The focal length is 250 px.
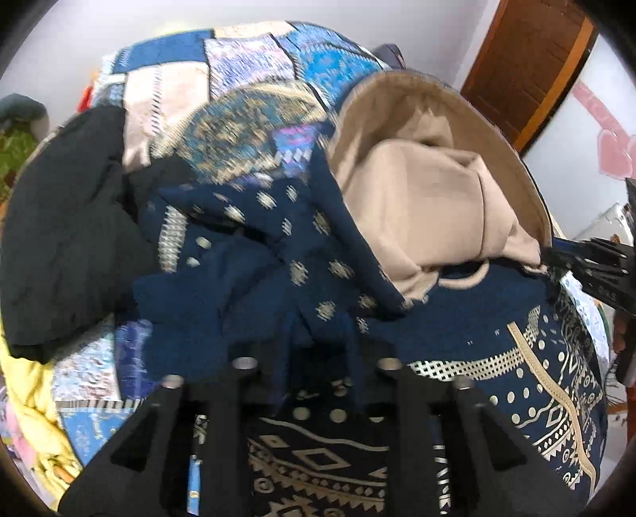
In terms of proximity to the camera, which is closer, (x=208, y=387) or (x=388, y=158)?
(x=208, y=387)

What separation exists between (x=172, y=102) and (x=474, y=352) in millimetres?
506

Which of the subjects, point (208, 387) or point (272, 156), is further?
point (272, 156)

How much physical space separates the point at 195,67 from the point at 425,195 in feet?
1.53

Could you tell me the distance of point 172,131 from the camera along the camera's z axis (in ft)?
0.81

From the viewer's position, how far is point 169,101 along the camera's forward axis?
29.5 centimetres

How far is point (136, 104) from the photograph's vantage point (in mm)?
257

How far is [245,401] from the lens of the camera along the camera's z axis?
0.06 m

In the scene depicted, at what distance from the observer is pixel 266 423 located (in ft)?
0.35

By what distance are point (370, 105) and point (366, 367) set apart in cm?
14.9

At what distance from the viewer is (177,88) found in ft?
0.98

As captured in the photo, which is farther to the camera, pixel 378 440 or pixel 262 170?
pixel 262 170

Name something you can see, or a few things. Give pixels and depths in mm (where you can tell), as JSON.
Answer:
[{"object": "wooden door", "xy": [529, 68]}, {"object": "large navy garment", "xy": [270, 278], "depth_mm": 147}, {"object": "black garment", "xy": [60, 239]}]

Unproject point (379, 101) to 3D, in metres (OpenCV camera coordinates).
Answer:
(0.042, -0.107, 0.140)

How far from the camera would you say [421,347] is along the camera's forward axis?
0.413 feet

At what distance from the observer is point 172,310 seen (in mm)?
123

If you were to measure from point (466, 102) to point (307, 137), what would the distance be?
15.8 cm

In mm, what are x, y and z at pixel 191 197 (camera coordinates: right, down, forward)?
(-87, -41, 148)
